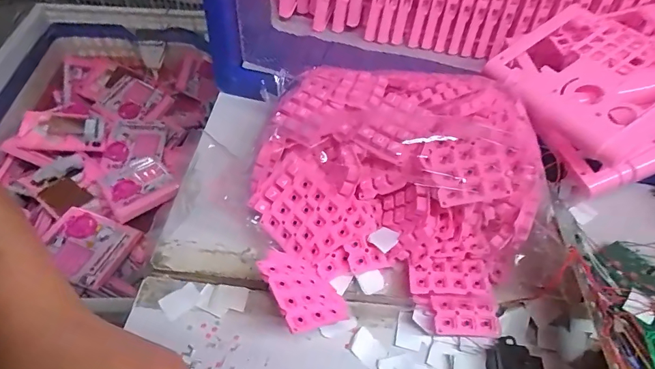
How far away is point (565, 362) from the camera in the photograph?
1.067ft

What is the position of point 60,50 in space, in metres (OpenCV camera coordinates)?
(-0.722, -0.360, 1.106)

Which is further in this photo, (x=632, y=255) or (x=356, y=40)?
(x=356, y=40)

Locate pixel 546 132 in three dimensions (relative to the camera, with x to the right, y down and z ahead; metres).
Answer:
(0.214, -0.050, 0.400)

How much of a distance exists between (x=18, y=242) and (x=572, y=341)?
1.352ft

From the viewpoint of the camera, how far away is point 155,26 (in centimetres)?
110.6

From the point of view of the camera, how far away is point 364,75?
1.237 feet

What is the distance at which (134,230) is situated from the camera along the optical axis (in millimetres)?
779

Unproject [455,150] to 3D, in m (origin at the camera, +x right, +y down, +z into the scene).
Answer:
(0.097, -0.026, 0.311)

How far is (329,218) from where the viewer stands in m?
0.32

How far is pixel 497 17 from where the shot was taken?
1.668 ft

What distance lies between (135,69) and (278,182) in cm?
102.6

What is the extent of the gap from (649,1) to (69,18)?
1240 millimetres

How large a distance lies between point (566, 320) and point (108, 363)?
0.34m

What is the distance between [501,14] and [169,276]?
0.48 m

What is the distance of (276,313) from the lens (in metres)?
0.34

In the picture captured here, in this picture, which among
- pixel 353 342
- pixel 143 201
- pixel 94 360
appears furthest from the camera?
pixel 143 201

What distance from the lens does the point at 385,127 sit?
1.081ft

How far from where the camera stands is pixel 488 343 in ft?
1.05

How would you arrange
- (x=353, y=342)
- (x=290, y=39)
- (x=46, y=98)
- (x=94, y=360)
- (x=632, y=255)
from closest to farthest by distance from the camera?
(x=94, y=360) → (x=353, y=342) → (x=632, y=255) → (x=290, y=39) → (x=46, y=98)

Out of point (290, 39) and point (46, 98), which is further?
point (46, 98)

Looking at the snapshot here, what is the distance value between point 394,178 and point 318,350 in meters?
0.15
